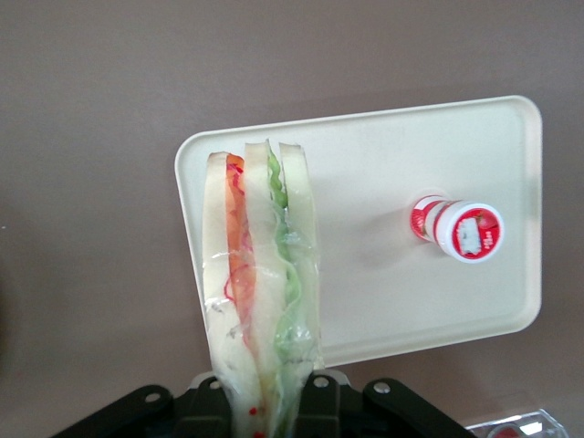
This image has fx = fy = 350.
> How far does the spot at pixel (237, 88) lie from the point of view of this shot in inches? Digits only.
13.3
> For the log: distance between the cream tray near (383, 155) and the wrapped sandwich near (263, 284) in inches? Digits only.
10.9
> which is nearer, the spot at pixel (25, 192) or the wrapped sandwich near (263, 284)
wrapped sandwich near (263, 284)
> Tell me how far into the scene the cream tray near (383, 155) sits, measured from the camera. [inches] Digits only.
14.3
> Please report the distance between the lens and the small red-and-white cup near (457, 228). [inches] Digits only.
11.8
